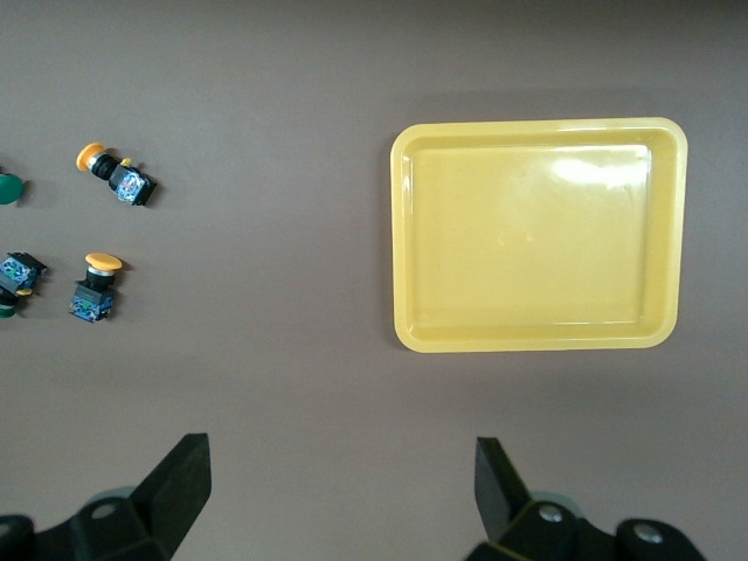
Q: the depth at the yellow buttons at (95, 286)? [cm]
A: Depth: 54.4 cm.
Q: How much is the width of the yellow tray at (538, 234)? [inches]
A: About 13.4 in across.
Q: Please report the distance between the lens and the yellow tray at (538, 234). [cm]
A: Depth: 54.8 cm.
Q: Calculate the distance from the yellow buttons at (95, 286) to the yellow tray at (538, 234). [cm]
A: Approximately 54.1 cm.
